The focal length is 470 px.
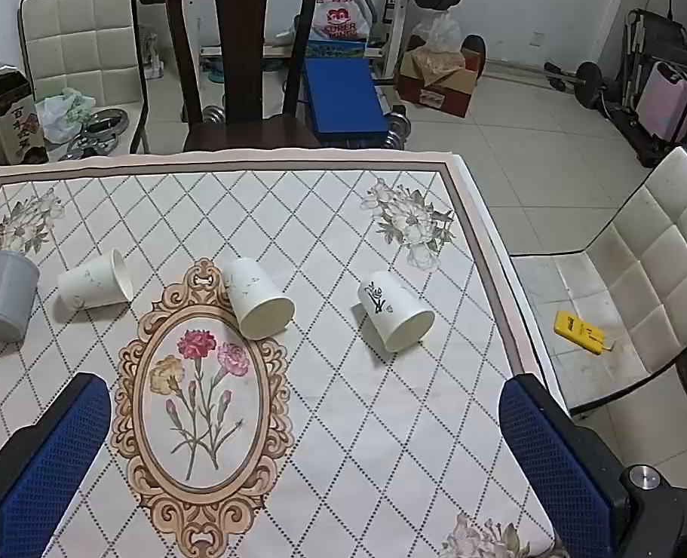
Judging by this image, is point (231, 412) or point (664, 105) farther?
point (664, 105)

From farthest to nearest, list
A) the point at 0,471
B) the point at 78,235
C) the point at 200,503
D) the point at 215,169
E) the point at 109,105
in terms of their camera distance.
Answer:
the point at 109,105 → the point at 215,169 → the point at 78,235 → the point at 200,503 → the point at 0,471

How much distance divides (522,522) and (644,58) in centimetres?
291.9

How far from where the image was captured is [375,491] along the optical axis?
1.584 feet

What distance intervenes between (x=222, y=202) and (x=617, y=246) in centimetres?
95.1

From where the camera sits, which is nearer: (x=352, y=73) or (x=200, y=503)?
(x=200, y=503)

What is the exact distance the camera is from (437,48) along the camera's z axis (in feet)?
6.570

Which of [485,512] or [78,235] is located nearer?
[485,512]

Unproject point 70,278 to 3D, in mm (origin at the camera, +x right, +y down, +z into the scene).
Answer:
(-347, 5, 521)

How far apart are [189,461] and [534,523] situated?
1.347 feet

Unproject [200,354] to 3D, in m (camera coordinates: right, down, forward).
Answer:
(-0.174, 0.095, 0.551)

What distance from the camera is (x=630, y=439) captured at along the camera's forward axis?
1.289 m

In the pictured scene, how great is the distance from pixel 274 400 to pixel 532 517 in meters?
0.348

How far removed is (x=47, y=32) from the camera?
3.545 ft

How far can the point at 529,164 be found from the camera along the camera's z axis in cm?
208.5

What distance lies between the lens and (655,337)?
92.1 centimetres

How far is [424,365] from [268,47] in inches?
75.95

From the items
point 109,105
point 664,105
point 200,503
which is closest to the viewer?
point 200,503

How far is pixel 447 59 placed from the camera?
2010 mm

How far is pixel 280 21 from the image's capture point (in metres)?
2.018

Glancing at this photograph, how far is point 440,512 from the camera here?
0.474 metres

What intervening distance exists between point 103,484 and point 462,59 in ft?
7.305

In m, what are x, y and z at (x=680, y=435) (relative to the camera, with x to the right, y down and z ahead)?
(1.250, 0.597, 1.310)
